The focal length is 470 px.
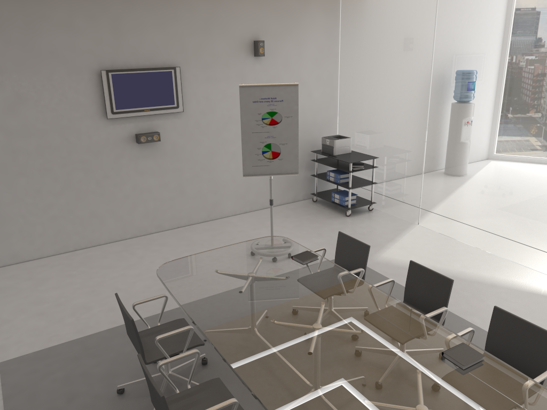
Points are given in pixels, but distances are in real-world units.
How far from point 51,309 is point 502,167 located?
204 inches

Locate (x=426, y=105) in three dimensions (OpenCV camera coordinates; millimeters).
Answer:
(2028, -1313, 6278)

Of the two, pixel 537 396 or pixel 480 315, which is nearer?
pixel 537 396

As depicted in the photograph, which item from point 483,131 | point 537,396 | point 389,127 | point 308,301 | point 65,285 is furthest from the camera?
point 389,127

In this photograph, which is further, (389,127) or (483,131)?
(389,127)

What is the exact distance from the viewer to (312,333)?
3086 mm

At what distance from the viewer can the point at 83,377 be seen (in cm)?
381

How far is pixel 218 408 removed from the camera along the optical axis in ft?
8.45

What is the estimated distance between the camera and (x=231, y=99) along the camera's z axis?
22.3ft

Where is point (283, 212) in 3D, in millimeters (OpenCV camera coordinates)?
(155, 113, 7436)

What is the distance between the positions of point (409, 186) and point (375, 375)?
4509 mm

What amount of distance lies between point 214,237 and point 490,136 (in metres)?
3.71

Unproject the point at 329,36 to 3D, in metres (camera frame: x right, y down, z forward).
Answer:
(0.88, -2.63, 7.39)

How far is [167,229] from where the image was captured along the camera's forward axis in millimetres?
6812

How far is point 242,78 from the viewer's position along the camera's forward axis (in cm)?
679

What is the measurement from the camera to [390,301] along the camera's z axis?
11.3 feet

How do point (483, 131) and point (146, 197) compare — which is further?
point (146, 197)

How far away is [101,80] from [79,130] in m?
0.67

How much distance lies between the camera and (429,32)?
6.03 m

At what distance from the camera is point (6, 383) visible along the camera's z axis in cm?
376

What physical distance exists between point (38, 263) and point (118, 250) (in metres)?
0.96

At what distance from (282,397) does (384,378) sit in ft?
1.96

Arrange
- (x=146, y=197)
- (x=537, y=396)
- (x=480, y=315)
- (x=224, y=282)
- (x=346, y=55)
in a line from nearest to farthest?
(x=537, y=396) → (x=224, y=282) → (x=480, y=315) → (x=146, y=197) → (x=346, y=55)
